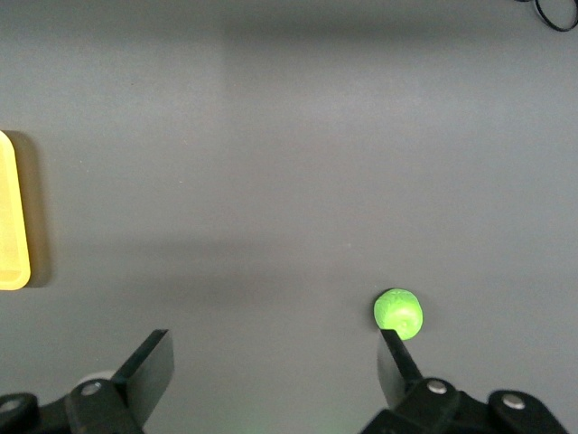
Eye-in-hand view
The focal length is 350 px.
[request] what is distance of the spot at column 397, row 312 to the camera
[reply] 534 millimetres.
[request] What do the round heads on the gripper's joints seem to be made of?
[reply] Shiny metal
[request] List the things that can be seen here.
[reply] Black gripper fingers, green rounded object, yellow object, thin black loop, pale object partly hidden, grey surface
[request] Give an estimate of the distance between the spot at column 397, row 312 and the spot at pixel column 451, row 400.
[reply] 462 millimetres.
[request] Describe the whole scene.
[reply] A plain grey surface fills most of the view, with the two black fingers of a gripper reaching in from the bottom. A small bright green rounded object sits by the tip of the right finger, and part of a yellow object shows at the left edge. A bit of something thin, black and curved is visible in the top right corner, and something pale is partly hidden behind the left finger.
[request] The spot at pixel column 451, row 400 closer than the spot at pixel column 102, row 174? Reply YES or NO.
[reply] YES.
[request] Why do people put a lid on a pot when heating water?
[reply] It keeps the heat in, so the water boils sooner.
